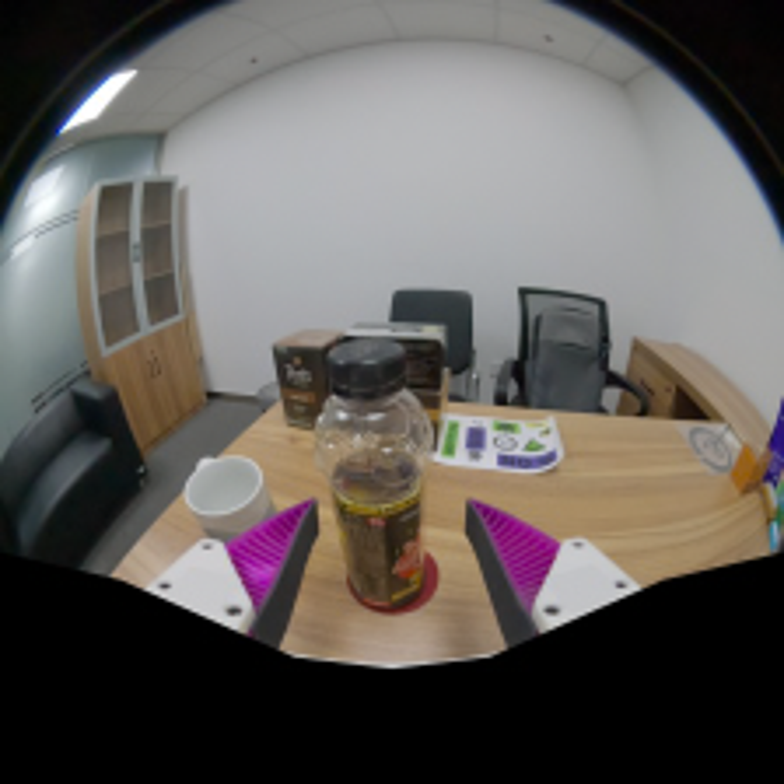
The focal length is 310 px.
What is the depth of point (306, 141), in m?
1.269
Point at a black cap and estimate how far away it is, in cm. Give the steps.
Position in the image: (369, 369)
Edges: (330, 369), (404, 369)
Size in the image = 404 - 330 = 74 px
Physical size ≈ 3.4 cm
Depth = focal length × physical size / size in the image = 310 × 3.4 / 74 = 14.2 cm
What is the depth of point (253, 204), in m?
1.508
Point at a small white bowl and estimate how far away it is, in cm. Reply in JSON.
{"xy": [225, 488], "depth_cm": 29.7}
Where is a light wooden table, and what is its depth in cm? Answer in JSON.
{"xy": [596, 474], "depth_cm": 36.8}
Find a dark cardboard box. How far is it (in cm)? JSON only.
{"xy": [302, 383], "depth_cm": 46.9}
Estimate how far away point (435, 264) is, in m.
1.477
